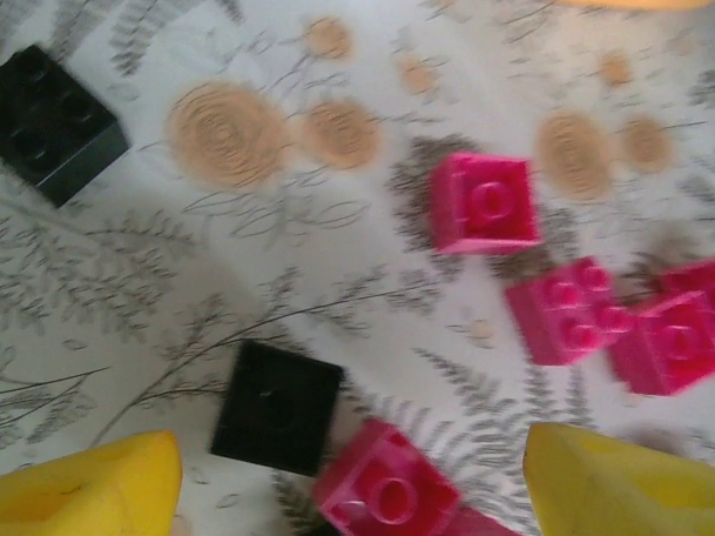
[request] Should the hand be moved left or right to match up with the black lego at (276, 406)?
[reply] left
[request] What move do the gripper fingers need, in their own frame, to reach the magenta lego at (386, 488)? I need it in centimeters.
[reply] right 1.1, then down 4.3, then forward 2.6
[request] In the direction the gripper is pointing, how far off is the black lego at (276, 406)? I need it in centimeters. Leave out the unit.
[reply] 3.0
